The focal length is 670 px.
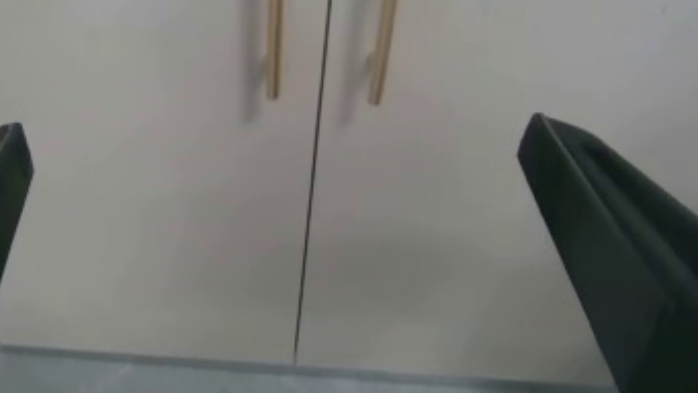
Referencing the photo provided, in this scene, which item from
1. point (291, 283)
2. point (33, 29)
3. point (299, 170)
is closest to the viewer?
point (33, 29)

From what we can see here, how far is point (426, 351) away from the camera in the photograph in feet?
2.75

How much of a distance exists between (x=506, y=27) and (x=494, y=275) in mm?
306

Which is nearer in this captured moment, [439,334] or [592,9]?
[592,9]

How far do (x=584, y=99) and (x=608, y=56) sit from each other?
4.2 cm

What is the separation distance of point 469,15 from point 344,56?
0.10 m

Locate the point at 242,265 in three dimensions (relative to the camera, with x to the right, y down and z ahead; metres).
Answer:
(-0.117, 0.074, 0.707)

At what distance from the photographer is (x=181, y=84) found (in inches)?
20.90

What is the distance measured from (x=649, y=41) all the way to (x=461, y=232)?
0.24m

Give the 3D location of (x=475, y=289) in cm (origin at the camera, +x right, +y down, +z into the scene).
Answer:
(13.1, 10.0, 75.1)

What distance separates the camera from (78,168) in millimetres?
594

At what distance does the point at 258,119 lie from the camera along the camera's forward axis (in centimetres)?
56.3

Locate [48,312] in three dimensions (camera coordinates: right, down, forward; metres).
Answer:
(-0.367, 0.143, 0.761)

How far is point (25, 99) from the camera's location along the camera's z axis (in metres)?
0.53

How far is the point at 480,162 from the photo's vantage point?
0.61 m

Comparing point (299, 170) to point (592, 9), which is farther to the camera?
point (299, 170)

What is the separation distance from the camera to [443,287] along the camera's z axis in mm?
747

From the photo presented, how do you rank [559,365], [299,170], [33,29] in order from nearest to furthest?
[33,29] → [299,170] → [559,365]

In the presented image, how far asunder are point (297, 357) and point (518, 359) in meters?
0.27

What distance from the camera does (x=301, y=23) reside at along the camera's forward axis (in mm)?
497

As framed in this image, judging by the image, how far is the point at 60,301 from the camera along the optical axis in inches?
29.32

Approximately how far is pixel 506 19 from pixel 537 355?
47.7cm

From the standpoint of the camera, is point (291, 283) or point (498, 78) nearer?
point (498, 78)
